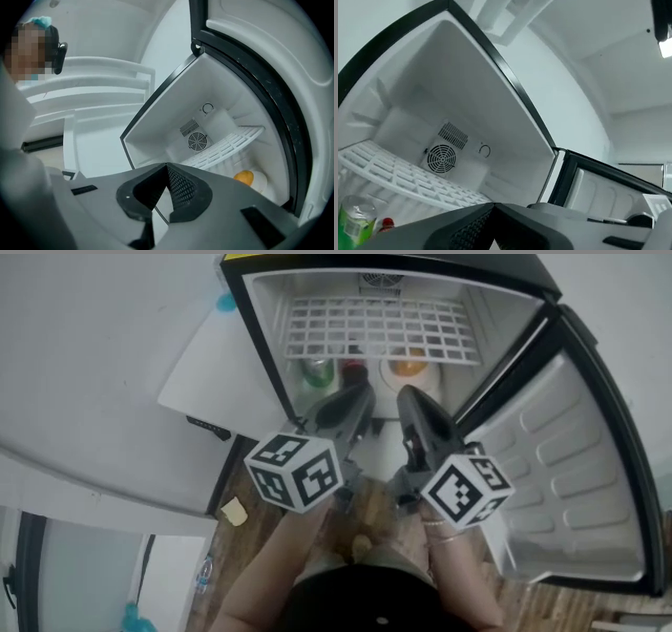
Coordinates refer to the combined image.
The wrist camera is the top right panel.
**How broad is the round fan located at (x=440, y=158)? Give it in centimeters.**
8.0 cm

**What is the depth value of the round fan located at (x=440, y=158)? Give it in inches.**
12.8 in

